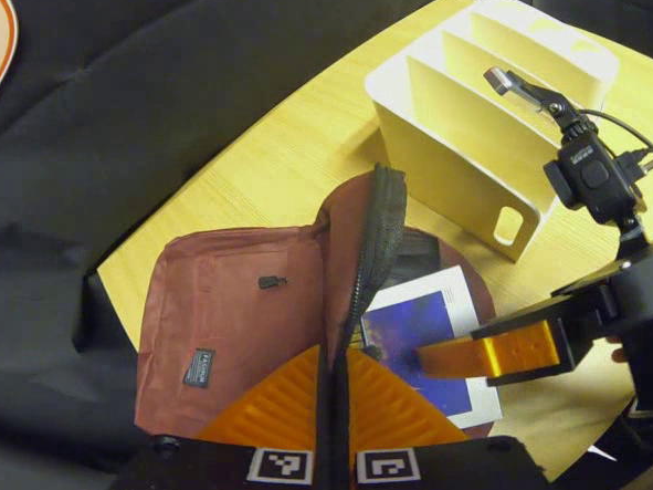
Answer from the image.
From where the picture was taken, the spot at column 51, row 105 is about 301 mm away.
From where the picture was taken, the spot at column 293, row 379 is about 119 mm away.
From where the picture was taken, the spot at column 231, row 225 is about 562 mm away.
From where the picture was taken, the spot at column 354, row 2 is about 542 mm away.
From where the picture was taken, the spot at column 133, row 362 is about 537 mm away.
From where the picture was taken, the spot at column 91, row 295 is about 565 mm away.
